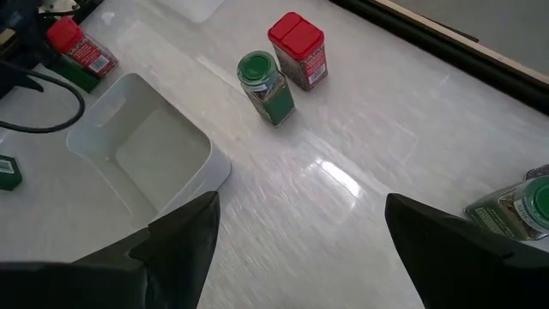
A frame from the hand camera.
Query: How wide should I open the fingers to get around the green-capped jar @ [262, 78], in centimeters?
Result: Close to 4.7 centimeters.
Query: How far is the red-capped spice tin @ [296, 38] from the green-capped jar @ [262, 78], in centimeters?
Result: ~8.2 centimeters
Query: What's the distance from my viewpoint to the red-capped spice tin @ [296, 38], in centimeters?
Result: Close to 34.0 centimeters.
